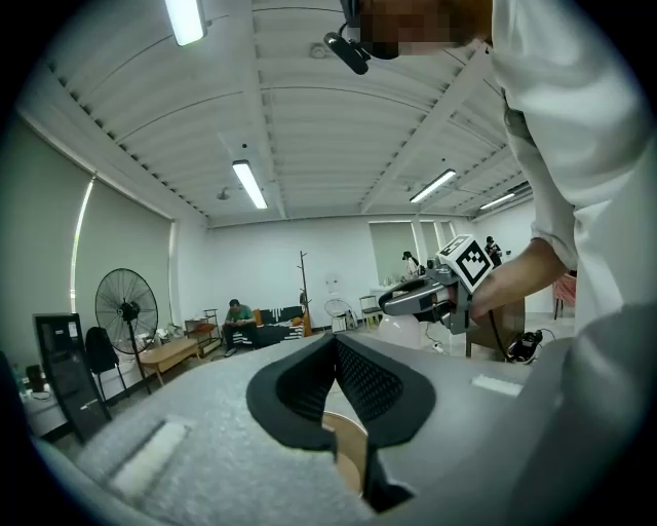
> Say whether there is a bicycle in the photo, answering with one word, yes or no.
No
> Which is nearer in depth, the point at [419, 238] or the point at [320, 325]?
The point at [320, 325]
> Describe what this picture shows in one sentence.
A fisheye view of a large white room shows black gripper fingers over a pale surface in front, a person in a white shirt holding a device at the right, and furniture and other people in the background.
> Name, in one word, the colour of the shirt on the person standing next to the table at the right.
White
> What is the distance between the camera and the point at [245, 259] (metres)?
Roughly 3.39 meters
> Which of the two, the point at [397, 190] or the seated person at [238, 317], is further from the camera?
The point at [397, 190]
